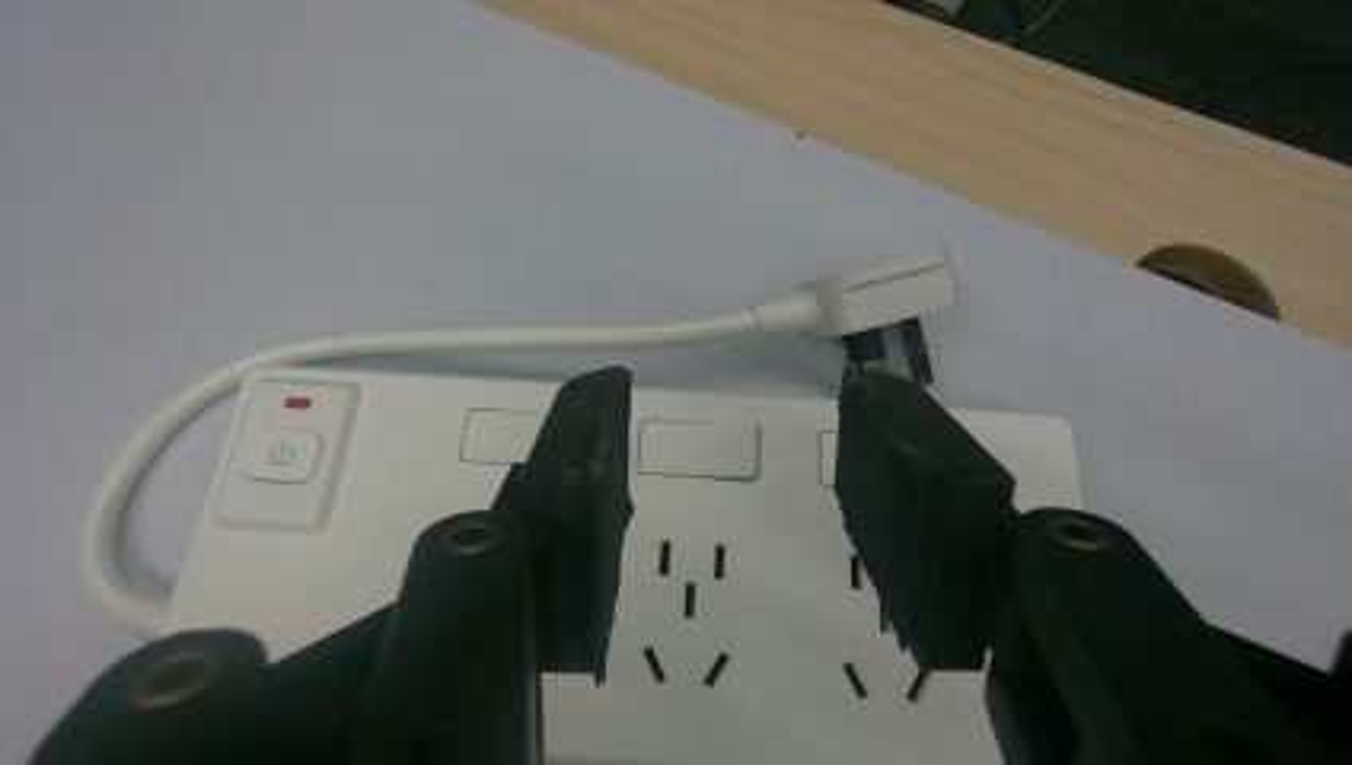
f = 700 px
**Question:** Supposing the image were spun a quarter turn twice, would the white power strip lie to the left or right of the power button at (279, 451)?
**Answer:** Left.

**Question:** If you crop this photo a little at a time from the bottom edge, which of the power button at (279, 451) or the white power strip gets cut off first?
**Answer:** The white power strip.

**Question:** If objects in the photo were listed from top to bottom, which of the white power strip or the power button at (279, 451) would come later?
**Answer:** The white power strip.

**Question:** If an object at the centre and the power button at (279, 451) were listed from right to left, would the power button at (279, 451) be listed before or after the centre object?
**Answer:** After.

